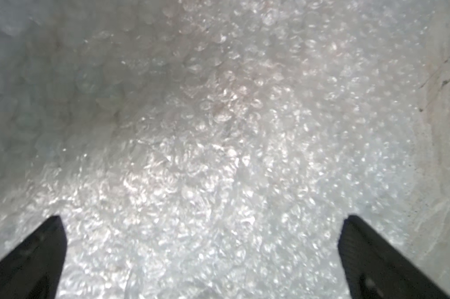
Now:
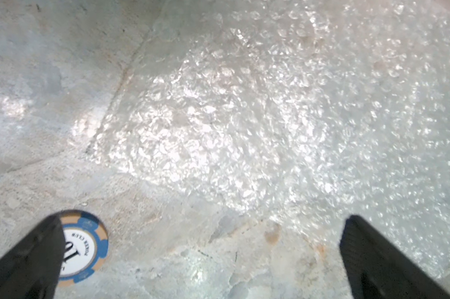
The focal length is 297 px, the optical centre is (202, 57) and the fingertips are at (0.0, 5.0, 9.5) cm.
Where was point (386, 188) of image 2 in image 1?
[284, 237]
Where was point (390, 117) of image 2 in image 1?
[256, 159]
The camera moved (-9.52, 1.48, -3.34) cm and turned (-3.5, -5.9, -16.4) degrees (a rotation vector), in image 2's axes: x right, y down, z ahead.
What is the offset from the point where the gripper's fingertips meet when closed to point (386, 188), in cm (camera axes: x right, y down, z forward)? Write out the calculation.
Match in image 1: (284, 237)
Lens distortion: small
Without the rotation = (284, 237) rotated by (3.5, 5.9, 16.4) degrees = (262, 237)
Parallax in x = 262 - 386 = -124 px
Pixels from centre = 262 - 202 = 60 px
Depth = (focal length * move right - pixels from centre * move ahead) / parallax = (297 * (-9.52) - 60 * (-3.34)) / (-124) = (-2827.44 - (-200.4)) / (-124) = -2627.04 / (-124) = 21.2 cm
Right of the camera ≈ 13.2 cm
Down from the camera ≈ 8.8 cm
Offset = (right, down, depth) - fingertips = (13.2, 8.8, 21.2) - (0.0, 5.0, 9.5) = (13.2, 3.8, 11.7) cm
Between the fingers? no
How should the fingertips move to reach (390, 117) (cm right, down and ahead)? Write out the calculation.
Match in image 1: (256, 159)
Lens distortion: small
Without the rotation = (256, 159) rotated by (3.5, 5.9, 16.4) degrees = (258, 156)
Parallax in x = 258 - 390 = -132 px
Pixels from centre = 258 - 202 = 56 px
Depth = (focal length * move right - pixels from centre * move ahead) / parallax = (297 * (-9.52) - 56 * (-3.34)) / (-132) = (-2827.44 - (-187.04)) / (-132) = -2640.4 / (-132) = 20.0 cm
Right of the camera ≈ 12.7 cm
Down from the camera ≈ 3.8 cm
Offset = (right, down, depth) - fingertips = (12.7, 3.8, 20.0) - (0.0, 5.0, 9.5) = (12.7, -1.2, 10.5) cm
Between the fingers? no
